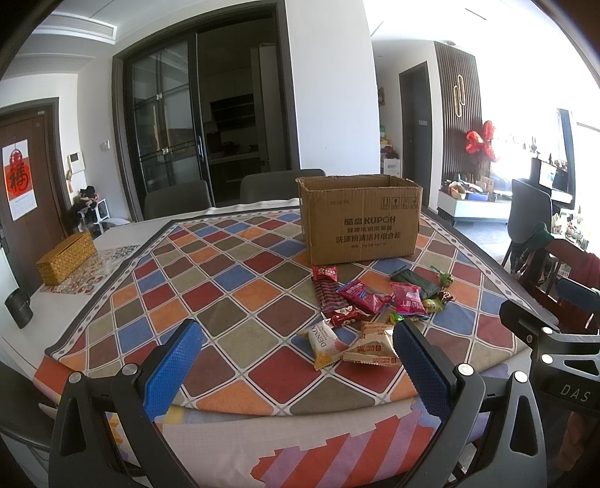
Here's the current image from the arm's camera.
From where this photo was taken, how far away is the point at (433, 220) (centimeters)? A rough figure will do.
61 cm.

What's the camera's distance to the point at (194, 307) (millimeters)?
363 mm.

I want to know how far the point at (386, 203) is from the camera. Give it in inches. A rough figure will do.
15 in.

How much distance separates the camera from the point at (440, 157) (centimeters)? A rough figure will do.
217 cm.

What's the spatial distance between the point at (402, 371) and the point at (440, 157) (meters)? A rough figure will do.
2.81 m.

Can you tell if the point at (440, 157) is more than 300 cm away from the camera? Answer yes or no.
No.

